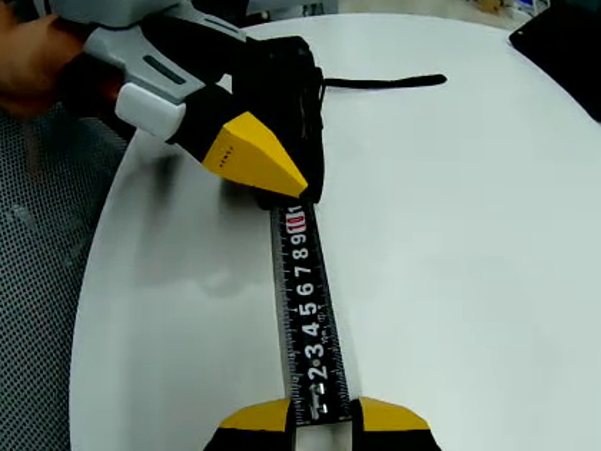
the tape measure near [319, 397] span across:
2.4 centimetres
